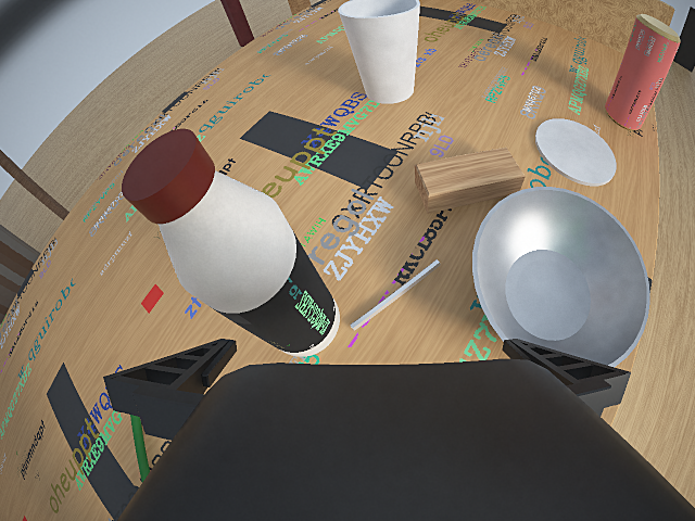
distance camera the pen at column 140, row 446 7.6 inches.
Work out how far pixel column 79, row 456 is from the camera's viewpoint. 7.8 inches.
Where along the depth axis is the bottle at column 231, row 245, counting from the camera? 4.2 inches.
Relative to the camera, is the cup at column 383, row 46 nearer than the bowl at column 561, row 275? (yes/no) No.
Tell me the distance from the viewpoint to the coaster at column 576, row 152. 9.8 inches.
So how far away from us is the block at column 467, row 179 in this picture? 9.1 inches.
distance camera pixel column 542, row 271 8.2 inches.
